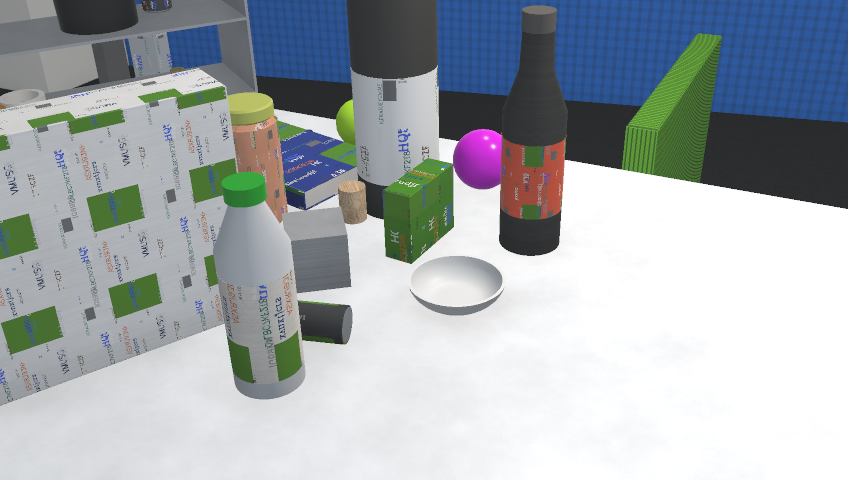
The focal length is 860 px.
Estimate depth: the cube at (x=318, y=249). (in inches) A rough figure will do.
30 in.

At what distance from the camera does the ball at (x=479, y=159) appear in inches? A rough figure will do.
36 in.

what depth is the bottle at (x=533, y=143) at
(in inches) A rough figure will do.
31 in.

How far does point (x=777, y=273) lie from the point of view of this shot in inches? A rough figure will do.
31 in.

